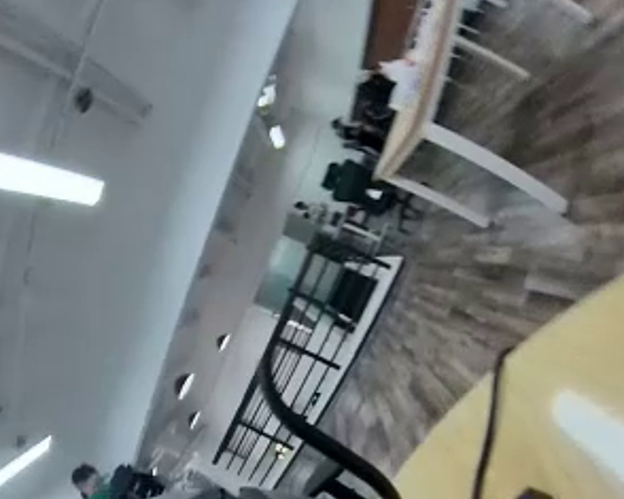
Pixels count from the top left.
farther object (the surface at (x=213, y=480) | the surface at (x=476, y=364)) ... the surface at (x=476, y=364)
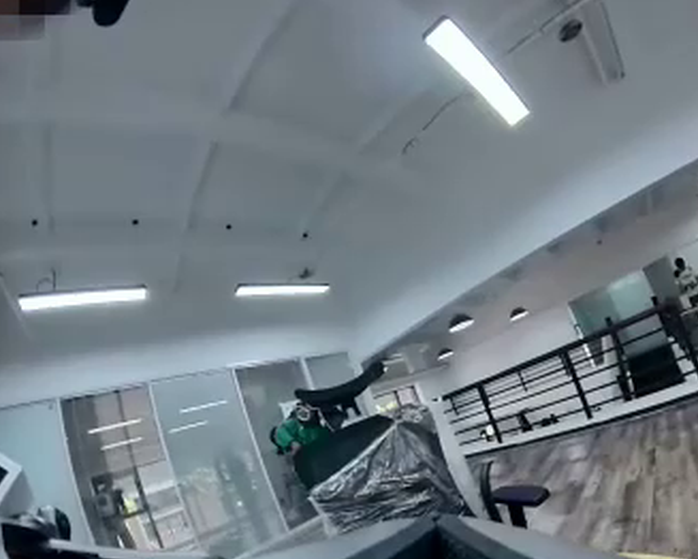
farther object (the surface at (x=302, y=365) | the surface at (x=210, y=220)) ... the surface at (x=302, y=365)
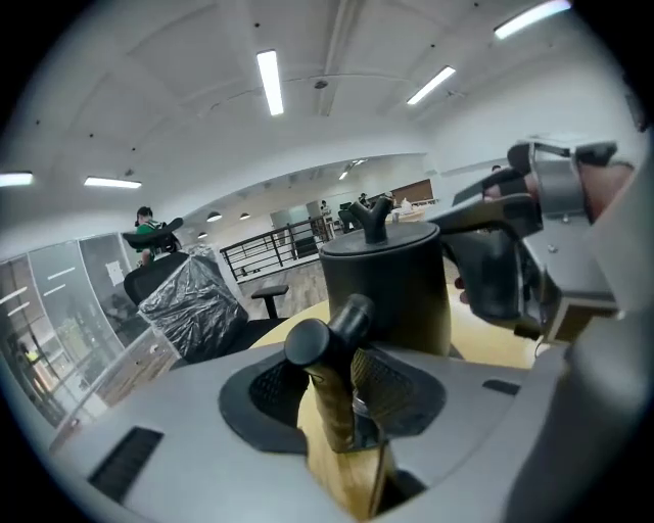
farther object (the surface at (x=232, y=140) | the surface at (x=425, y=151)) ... the surface at (x=425, y=151)
